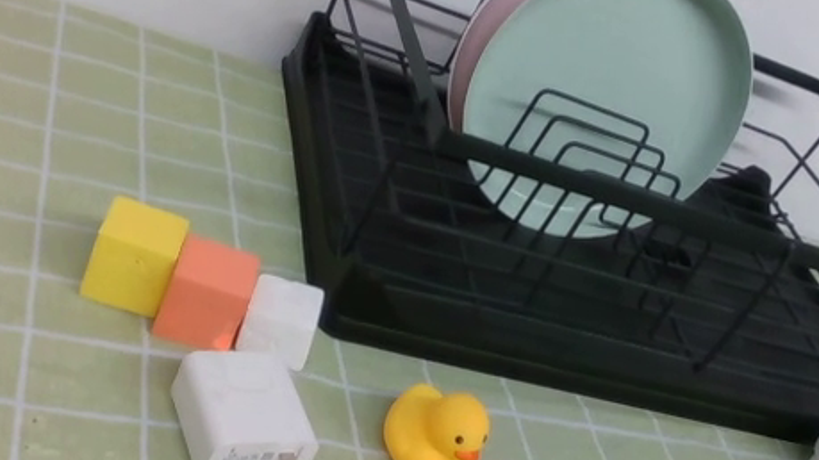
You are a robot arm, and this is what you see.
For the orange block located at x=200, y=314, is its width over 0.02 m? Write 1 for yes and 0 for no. 1
